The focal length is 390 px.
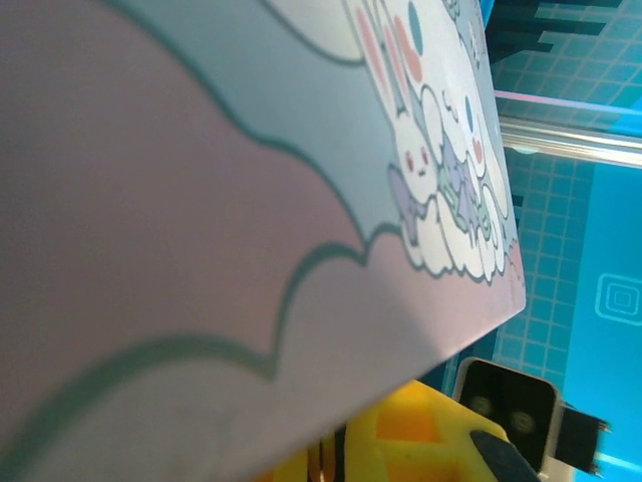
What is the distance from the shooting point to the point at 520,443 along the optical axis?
17.1 cm

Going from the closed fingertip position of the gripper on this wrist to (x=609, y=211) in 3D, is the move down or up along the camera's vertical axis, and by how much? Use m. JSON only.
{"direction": "up", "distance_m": 0.085}

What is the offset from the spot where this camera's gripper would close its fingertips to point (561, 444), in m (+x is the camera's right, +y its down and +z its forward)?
(0.101, 0.052, 0.071)

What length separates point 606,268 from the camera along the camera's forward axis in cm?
65.1

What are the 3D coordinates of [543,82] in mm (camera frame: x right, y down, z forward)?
(353, -250, 614)

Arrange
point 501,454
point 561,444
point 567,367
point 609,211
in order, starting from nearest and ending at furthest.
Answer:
point 501,454, point 561,444, point 567,367, point 609,211

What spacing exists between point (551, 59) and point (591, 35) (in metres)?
0.058

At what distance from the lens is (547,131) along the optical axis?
2.290ft

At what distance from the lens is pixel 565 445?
163mm

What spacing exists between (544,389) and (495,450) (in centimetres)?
14.3

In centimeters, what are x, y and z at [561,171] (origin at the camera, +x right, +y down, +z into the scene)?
(43.8, -12.6, 70.5)

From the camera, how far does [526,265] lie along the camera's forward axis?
2.212 feet

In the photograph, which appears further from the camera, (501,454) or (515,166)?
(515,166)

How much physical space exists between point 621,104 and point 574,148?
9.9 cm

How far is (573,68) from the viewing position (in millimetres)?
572

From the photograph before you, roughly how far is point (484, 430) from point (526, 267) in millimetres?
695

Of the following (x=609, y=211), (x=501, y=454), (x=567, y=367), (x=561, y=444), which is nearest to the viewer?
(x=501, y=454)

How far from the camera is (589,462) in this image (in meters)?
0.157

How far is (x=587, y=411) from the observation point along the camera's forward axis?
60.3 centimetres

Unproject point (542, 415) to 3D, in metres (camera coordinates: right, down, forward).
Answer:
(0.097, 0.077, 0.170)

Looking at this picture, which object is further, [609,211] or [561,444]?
[609,211]

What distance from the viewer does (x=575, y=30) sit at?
20.18 inches

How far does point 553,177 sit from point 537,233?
0.112 m

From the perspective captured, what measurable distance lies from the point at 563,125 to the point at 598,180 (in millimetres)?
116

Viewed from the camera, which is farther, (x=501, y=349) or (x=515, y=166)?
(x=515, y=166)

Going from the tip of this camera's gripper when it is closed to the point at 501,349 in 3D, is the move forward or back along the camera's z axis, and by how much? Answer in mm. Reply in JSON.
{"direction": "forward", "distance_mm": 553}

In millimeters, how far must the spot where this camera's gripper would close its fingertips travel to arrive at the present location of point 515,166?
746
